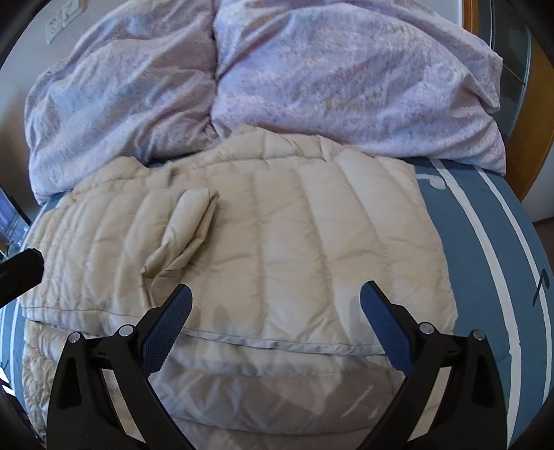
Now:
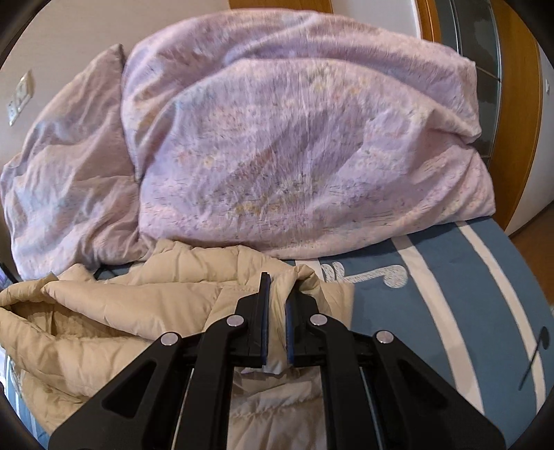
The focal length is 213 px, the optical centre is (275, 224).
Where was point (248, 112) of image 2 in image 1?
[351, 36]
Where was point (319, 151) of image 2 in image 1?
[395, 76]
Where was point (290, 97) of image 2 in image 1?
[381, 36]
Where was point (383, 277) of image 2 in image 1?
[429, 180]
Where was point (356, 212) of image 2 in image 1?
[412, 126]
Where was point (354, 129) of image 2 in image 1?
[418, 69]
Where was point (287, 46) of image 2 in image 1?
[376, 5]
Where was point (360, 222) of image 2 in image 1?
[414, 135]
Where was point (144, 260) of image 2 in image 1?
[210, 148]
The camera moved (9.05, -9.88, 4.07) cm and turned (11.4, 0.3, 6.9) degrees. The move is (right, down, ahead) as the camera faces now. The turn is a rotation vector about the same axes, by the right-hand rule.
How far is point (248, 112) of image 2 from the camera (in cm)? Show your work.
Same point in image 1: (351, 36)
Lens distortion: too large to triangulate
Depth by eye ≈ 17.4 cm
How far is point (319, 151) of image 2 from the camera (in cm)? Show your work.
Same point in image 1: (395, 76)
Lens distortion: too large to triangulate
Depth by eye ≈ 18.8 cm
